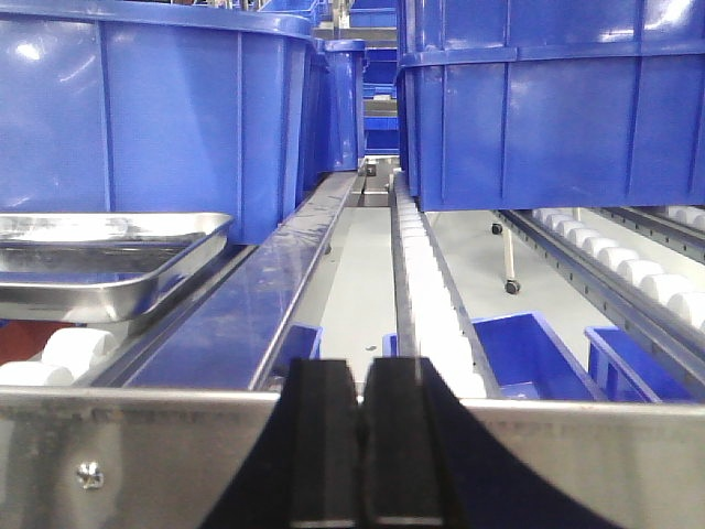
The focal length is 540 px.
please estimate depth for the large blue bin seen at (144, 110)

about 39.7 cm

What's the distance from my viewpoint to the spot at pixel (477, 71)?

about 57.0 cm

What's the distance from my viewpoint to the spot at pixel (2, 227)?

about 40.4 cm

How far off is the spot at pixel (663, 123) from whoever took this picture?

about 57.0 cm

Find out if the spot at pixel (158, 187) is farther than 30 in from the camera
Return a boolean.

false

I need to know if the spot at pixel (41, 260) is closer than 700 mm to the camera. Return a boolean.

true

